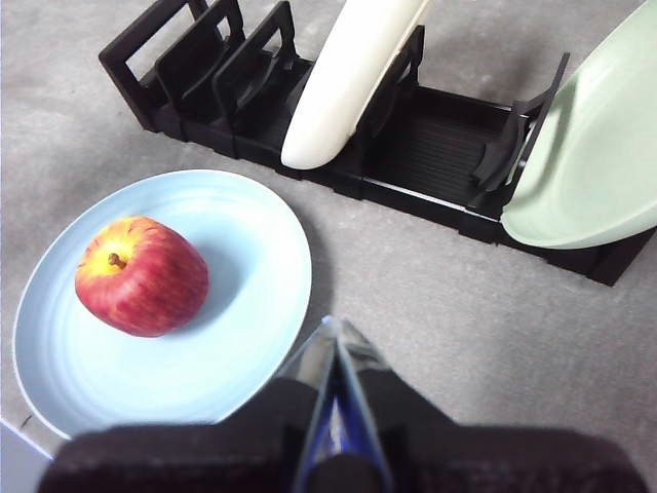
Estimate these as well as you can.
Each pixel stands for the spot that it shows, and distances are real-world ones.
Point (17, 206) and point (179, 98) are 167 millimeters apart.
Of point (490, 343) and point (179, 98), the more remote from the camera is point (179, 98).
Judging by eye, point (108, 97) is 455 millimeters from the camera.
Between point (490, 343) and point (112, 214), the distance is 286 millimeters.
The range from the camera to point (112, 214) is 353 millimeters.
